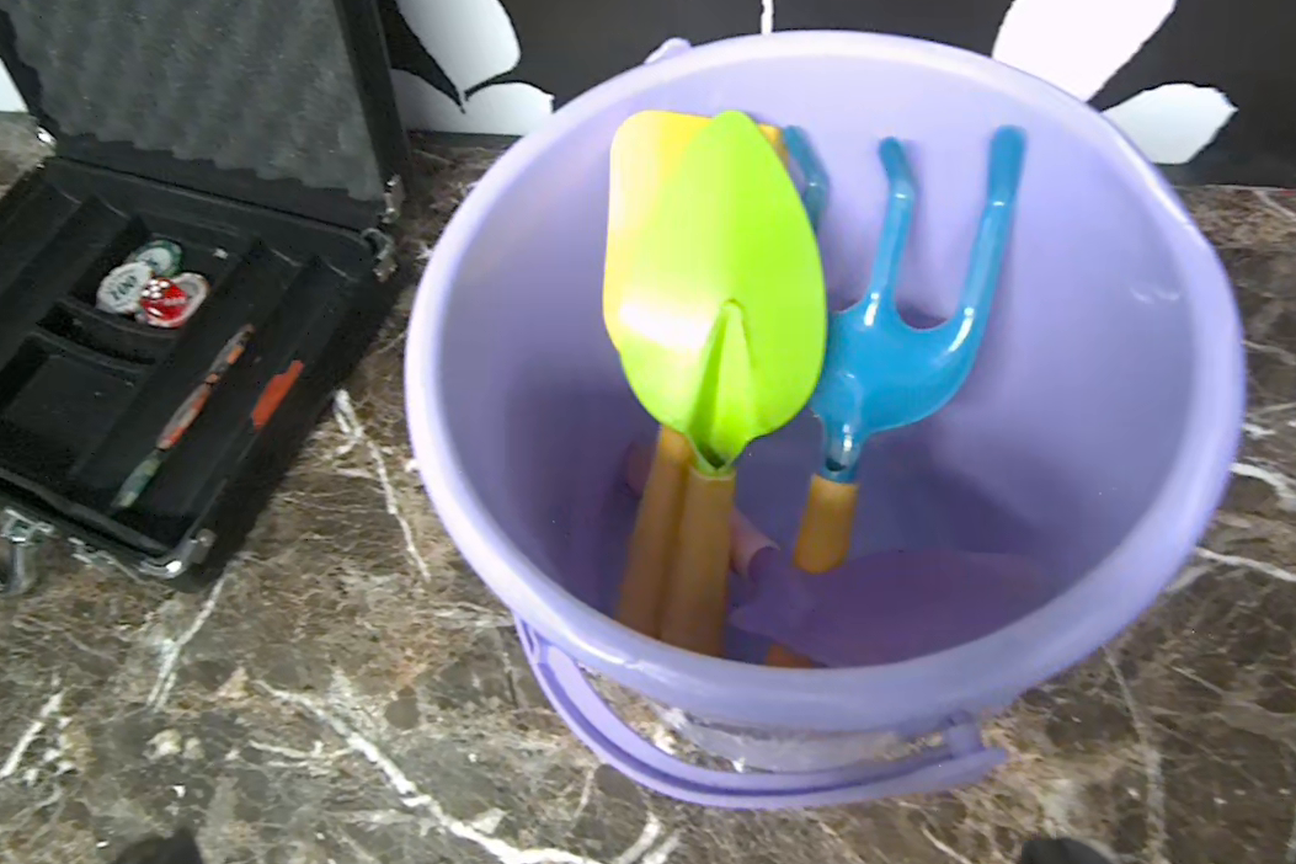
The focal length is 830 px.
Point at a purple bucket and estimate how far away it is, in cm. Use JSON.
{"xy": [1071, 426], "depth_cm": 25.8}
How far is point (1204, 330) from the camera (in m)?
0.196
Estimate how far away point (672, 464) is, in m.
0.300
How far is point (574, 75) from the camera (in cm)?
54.2
